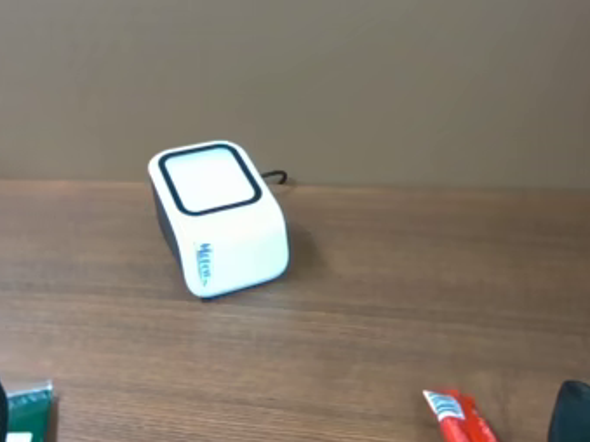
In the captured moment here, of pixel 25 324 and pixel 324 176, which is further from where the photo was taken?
pixel 324 176

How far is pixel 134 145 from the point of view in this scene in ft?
2.150

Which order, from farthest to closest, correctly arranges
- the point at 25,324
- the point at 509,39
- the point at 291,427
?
the point at 509,39 → the point at 25,324 → the point at 291,427

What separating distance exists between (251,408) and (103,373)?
106 mm

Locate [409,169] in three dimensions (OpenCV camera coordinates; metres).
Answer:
(0.126, -0.057, 0.622)

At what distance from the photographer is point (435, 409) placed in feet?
1.052

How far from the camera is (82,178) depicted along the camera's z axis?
0.687 meters

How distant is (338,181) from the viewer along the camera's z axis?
25.30 inches

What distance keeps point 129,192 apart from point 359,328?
0.349 metres

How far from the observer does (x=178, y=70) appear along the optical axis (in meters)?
0.602

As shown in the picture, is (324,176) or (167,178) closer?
(167,178)

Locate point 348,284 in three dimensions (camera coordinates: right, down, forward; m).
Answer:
(0.043, 0.051, 0.460)

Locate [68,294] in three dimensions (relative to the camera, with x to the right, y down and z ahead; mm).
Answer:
(-186, 60, 459)

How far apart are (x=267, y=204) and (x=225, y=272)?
6.4cm

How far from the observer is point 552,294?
439 millimetres

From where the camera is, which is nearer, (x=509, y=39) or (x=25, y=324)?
(x=25, y=324)

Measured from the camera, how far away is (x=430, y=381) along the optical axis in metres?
0.362

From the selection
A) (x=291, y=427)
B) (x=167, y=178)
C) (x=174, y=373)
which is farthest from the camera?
(x=167, y=178)

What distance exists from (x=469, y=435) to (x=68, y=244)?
39.7 cm

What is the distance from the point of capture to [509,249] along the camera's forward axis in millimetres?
499

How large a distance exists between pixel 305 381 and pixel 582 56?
1.353 feet

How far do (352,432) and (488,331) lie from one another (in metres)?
0.135

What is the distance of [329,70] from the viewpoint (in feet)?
1.901
